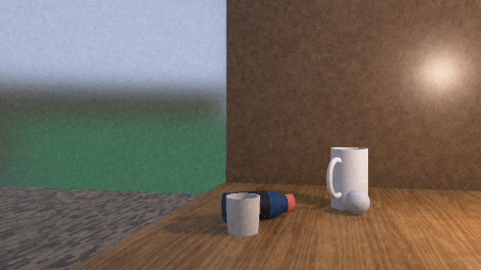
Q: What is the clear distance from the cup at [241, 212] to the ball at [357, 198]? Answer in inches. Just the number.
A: 7.1
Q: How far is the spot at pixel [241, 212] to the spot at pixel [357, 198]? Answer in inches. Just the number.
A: 8.9
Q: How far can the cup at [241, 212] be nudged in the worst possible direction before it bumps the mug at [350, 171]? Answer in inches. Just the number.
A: 6.6
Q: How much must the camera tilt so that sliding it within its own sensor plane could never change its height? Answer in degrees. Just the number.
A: 88
